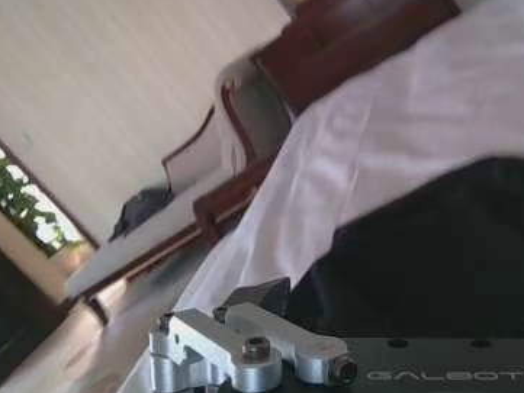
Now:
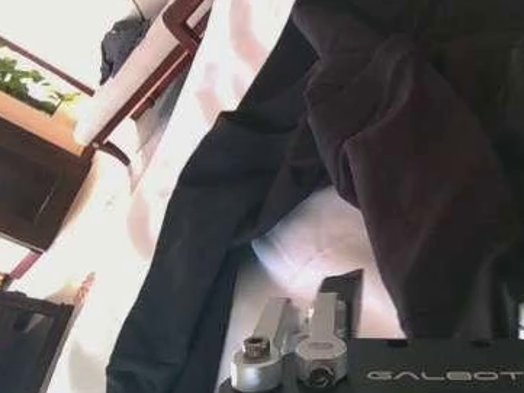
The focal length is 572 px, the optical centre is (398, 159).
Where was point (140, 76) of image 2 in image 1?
[149, 242]
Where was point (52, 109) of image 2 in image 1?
[52, 252]
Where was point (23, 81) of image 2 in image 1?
[36, 220]
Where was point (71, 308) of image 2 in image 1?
out of view
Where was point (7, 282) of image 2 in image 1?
out of view
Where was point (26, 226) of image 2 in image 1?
out of view
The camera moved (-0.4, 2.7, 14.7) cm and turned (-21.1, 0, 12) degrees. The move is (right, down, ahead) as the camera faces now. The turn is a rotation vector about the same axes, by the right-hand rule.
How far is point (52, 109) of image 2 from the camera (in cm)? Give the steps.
Same point in image 1: (52, 252)
Lens distortion: small
Without the rotation = (52, 252) rotated by (21.1, 0, -12) degrees = (61, 110)
Disparity in x = 61 - 52 = 9 px, too small to triangulate
Depth: about 496.4 cm
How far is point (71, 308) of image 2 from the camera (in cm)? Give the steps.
Same point in image 1: out of view, so can't triangulate
Depth: about 291.6 cm
